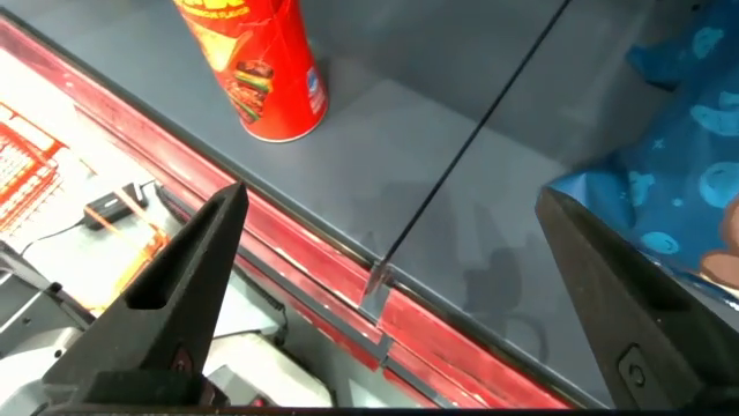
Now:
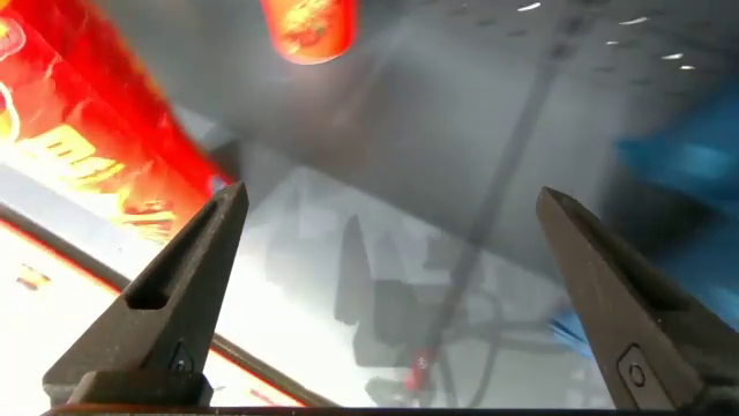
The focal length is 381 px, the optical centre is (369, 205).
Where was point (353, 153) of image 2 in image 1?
[383, 45]
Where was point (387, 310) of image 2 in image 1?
[394, 167]
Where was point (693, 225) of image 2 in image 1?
hidden
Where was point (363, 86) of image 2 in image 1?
out of view
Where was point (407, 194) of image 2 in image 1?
[426, 80]
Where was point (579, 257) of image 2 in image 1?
on the gripper
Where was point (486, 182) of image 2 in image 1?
[502, 74]
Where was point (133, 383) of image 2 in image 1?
on the gripper
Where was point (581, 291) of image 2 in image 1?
on the gripper
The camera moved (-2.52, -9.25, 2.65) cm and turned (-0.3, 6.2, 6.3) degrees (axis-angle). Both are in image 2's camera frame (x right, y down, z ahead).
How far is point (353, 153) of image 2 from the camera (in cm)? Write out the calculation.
In image 1: (383, 45)
Lens distortion: small
Corrected for the turn = (383, 45) rotated by (0.3, -6.2, -6.3) degrees = (324, 44)
Disparity in y = 44 - 153 = -109 px
Pixels from centre = 44 - 205 = -161 px
Depth = (focal length × move down - pixels from centre × move ahead) / disparity = (381 × (-9.25) - (-161) × 2.65) / (-109) = (-3524.25 - (-426.65)) / (-109) = -3097.6 / (-109) = 28.4 cm
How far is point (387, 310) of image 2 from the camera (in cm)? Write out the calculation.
In image 1: (394, 167)
Lens distortion: small
Corrected for the turn = (394, 167) rotated by (0.3, -6.2, -6.3) degrees = (348, 165)
Disparity in y = 165 - 310 = -145 px
Pixels from centre = 165 - 205 = -40 px
Depth = (focal length × move down - pixels from centre × move ahead) / disparity = (381 × (-9.25) - (-40) × 2.65) / (-145) = (-3524.25 - (-106)) / (-145) = -3418.25 / (-145) = 23.6 cm
